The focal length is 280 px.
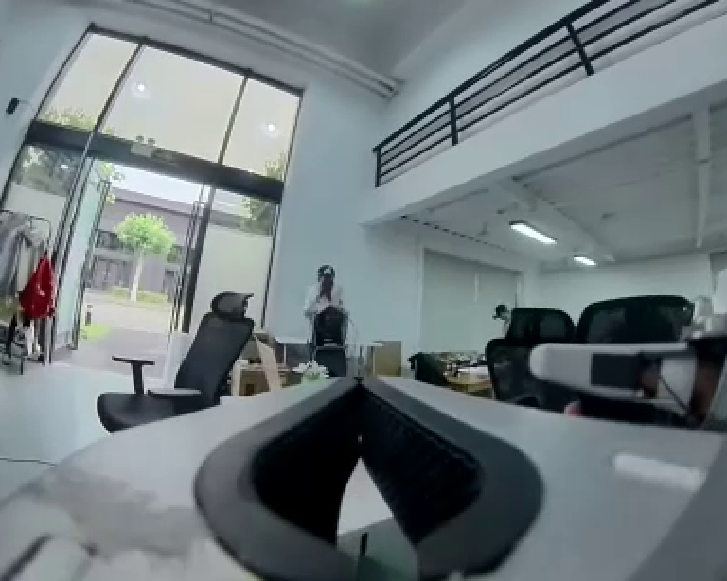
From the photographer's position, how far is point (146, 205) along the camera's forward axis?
2.848 metres

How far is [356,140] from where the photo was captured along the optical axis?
3776 mm

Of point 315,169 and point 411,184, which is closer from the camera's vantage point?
point 411,184

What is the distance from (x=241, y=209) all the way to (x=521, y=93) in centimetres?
333.7

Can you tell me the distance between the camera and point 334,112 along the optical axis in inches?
142.23

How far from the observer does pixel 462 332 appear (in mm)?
4806

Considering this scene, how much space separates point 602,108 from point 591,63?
1.905ft

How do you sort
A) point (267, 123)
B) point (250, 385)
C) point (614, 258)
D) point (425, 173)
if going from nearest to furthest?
1. point (250, 385)
2. point (425, 173)
3. point (267, 123)
4. point (614, 258)

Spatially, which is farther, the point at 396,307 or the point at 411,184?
the point at 396,307

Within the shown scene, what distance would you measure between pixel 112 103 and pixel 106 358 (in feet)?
10.219

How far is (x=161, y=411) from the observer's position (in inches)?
45.46

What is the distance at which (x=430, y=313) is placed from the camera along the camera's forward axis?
14.607 ft

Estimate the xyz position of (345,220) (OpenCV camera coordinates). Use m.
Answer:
(-0.237, -0.926, 3.697)

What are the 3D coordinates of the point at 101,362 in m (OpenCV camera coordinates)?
(-3.070, 1.006, 2.689)

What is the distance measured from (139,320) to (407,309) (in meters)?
3.534

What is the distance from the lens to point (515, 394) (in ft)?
3.695

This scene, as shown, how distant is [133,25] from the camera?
2.059 m

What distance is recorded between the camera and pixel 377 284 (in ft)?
12.873

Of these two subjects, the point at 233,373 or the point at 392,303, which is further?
the point at 392,303

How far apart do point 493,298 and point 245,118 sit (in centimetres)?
517.3

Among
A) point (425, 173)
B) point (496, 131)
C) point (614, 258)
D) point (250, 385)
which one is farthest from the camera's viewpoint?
point (614, 258)

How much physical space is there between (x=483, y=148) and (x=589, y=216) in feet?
7.393

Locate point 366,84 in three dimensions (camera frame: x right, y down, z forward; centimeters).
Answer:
(7.0, -309.2, 358.3)
